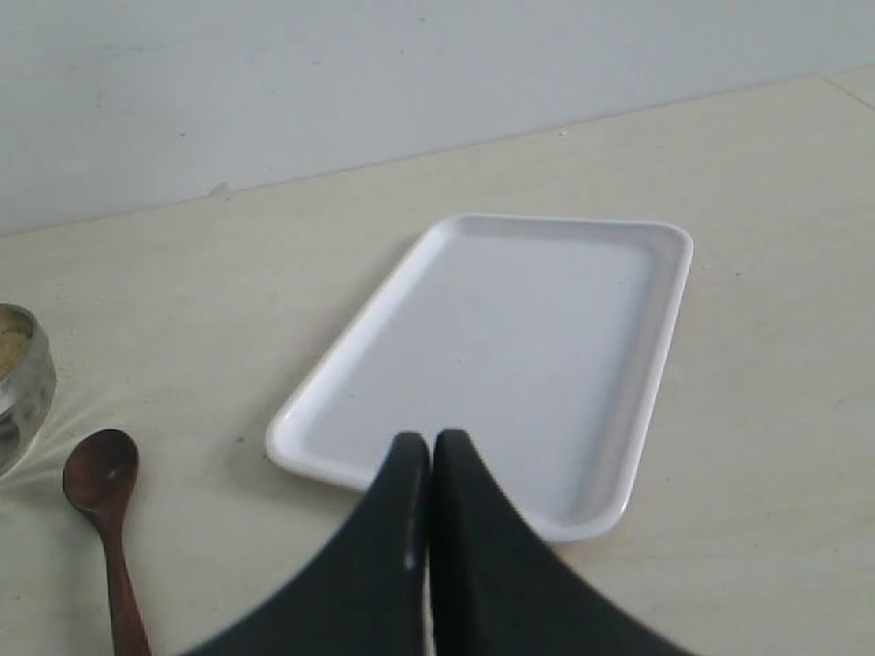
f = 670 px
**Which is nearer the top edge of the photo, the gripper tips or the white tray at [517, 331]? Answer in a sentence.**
The white tray at [517, 331] is nearer the top of the photo than the gripper tips.

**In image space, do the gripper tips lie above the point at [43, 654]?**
Yes.

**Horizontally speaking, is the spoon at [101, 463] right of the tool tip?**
no

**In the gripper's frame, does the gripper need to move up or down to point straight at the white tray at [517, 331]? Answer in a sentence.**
Move the gripper down.

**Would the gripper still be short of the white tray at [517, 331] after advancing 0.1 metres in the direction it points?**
yes

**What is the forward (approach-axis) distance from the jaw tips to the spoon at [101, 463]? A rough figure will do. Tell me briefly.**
Something like 0.23 metres.

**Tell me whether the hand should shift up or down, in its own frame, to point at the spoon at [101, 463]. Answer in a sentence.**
You'd move down.

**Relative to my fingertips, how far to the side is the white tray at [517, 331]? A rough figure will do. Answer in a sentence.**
That's 0.06 metres to the right.

